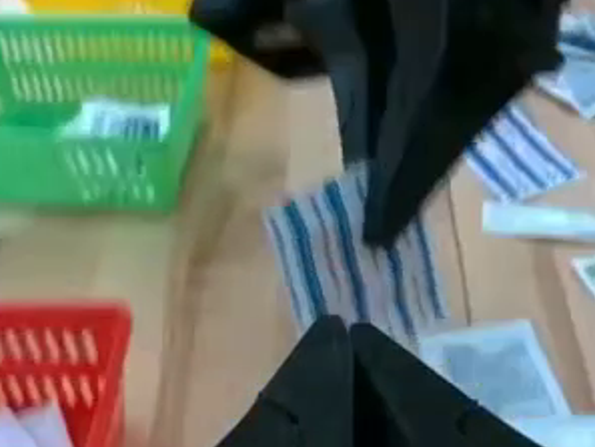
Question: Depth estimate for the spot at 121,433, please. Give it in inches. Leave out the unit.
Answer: 9.4

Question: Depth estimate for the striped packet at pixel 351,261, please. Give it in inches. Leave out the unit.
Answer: 7.7

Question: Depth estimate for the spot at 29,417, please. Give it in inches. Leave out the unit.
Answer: 9.7

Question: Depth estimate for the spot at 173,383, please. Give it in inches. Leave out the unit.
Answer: 10.5

